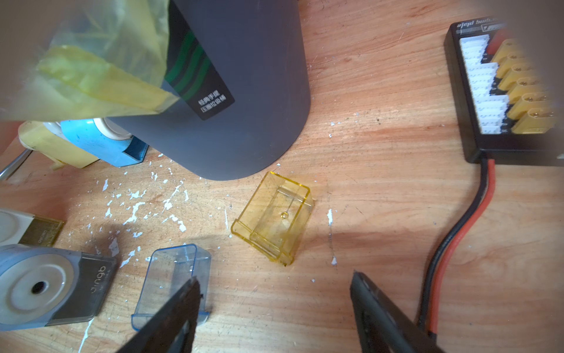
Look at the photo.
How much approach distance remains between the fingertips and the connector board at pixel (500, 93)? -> 10.5 centimetres.
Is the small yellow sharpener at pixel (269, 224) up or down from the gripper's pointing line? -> Down.
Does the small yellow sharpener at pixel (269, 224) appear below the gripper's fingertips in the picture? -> No.
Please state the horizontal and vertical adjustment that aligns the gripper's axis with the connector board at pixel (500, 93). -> 17.7 centimetres right, 7.0 centimetres up.
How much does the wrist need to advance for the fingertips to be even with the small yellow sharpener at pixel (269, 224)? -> 8.5 centimetres.
